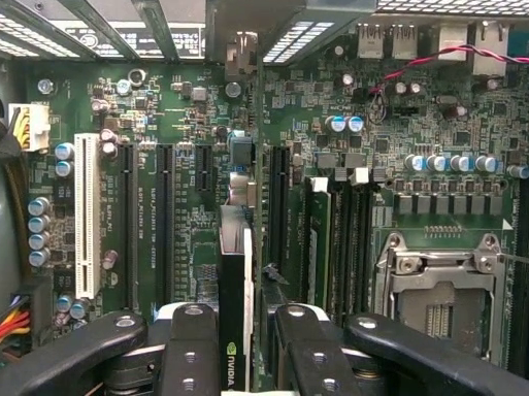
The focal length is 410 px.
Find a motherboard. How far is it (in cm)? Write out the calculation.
Location: (381, 204)
Edge pixels: (30, 171), (518, 203)
Size in pixels = √((518 − 30)² + (203 − 171)²) = 489 px
Actual size ≈ 27.4 cm
Distance = focal length × actual size / size in pixels = 410 × 27.4 / 489 = 23.0 cm
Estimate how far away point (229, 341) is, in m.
0.121
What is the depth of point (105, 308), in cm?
22.4
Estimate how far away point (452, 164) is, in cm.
22.5
